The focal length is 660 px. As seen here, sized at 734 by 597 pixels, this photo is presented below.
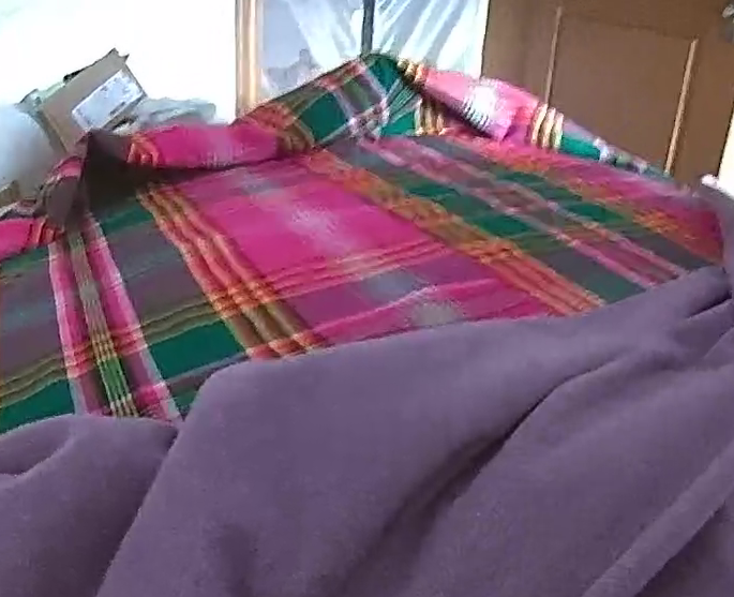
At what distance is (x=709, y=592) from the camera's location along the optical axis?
0.136m

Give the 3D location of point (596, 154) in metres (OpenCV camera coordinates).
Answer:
(0.192, -0.136, 0.552)

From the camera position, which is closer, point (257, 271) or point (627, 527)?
point (627, 527)

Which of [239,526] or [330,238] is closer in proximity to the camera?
[239,526]

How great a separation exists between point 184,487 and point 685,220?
1.304 ft

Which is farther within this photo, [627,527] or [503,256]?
[503,256]

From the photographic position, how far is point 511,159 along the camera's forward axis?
0.535m

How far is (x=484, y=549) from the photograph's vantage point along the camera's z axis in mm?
131

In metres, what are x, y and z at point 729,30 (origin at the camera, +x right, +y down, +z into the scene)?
(0.639, -0.579, 1.077)

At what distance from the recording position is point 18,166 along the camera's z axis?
128.2 centimetres

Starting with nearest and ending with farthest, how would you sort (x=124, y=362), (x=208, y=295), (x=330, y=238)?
(x=124, y=362), (x=208, y=295), (x=330, y=238)

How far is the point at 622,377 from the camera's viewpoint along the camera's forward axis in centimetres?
17.5

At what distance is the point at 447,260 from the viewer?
1.124ft

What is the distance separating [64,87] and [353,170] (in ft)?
3.316

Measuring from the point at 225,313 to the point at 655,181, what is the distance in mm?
374

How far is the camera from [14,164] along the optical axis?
127.7cm

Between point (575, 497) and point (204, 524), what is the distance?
0.083m

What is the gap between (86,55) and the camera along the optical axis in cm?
128.0

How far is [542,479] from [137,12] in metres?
1.458

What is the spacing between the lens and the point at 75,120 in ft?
3.939

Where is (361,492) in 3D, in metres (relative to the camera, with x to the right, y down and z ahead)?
(-0.002, 0.042, 0.140)

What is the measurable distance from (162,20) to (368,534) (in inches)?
57.39

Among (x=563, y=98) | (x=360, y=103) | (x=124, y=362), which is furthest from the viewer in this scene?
(x=563, y=98)
